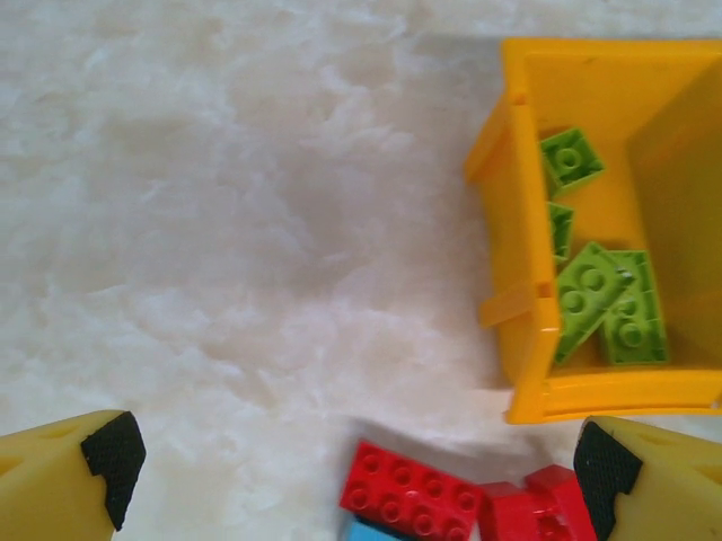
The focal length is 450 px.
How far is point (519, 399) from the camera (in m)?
0.20
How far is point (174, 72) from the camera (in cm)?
28.9
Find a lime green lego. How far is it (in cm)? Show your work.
Pixel: (560, 214)
Endpoints: (560, 205), (566, 258)
Size in the image = √((566 − 560)² + (258 − 205)²) = 53 px
Actual size ≈ 3.1 cm
Depth = focal length × actual size ÷ size in the image = 450 × 3.1 ÷ 53 = 26.3 cm
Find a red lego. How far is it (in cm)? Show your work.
Pixel: (397, 493)
Endpoints: (350, 474), (474, 523)
Size in the image = √((474 − 350)² + (523 − 474)²) = 133 px
Actual size ≈ 6.3 cm
Depth = focal length × actual size ÷ size in the image = 450 × 6.3 ÷ 133 = 21.3 cm
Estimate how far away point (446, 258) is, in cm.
26.3
